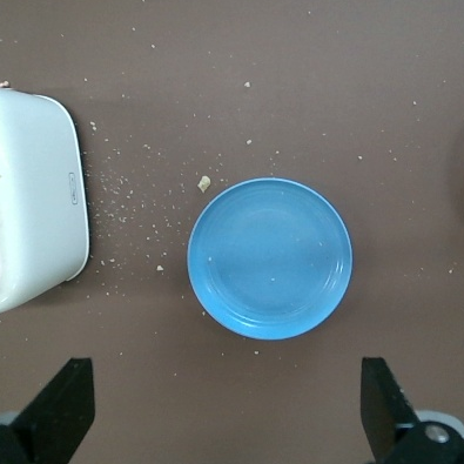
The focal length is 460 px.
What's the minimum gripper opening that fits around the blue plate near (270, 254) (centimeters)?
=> 20 cm
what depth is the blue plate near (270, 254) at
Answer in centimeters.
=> 56 cm
